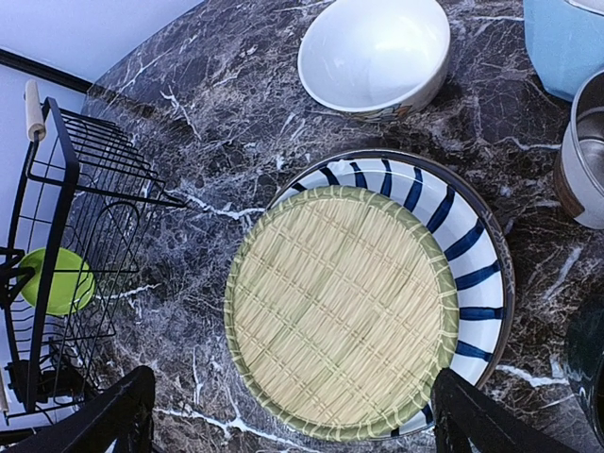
In the pointing direction, the distance still to close between the jaws and the striped plate at (462,224) is 106 millimeters.
In the pointing direction, the distance still to close between the jaws and the cream bowl at (374,56) is 219 millimeters.
To be in line with the cream bowl at (374,56), the fingertips should slide 67 millimeters right.
